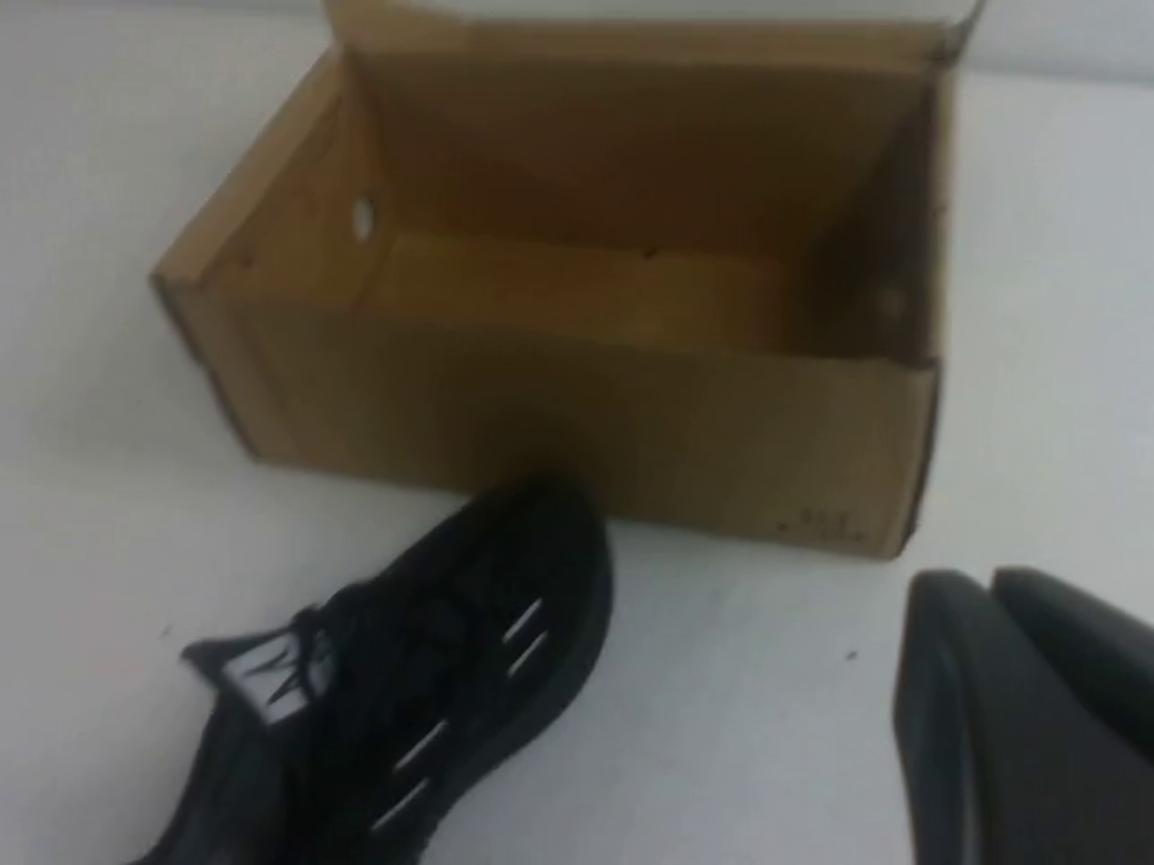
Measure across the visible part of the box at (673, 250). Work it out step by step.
True span ≈ 33.2 cm
Opposite edges: (211, 199), (942, 280)
Span in the image = √((942 − 211)² + (280 − 199)²) = 735 px
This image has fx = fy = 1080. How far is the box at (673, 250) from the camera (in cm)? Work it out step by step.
Distance from the camera = focal length × true span ÷ span in the image = 1080 × 33.2 ÷ 735 = 48.8 cm
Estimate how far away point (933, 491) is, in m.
0.50
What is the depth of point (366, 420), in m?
0.51
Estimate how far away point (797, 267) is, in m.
0.62
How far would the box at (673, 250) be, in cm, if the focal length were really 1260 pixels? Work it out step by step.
Distance from the camera = focal length × true span ÷ span in the image = 1260 × 33.2 ÷ 735 = 56.9 cm
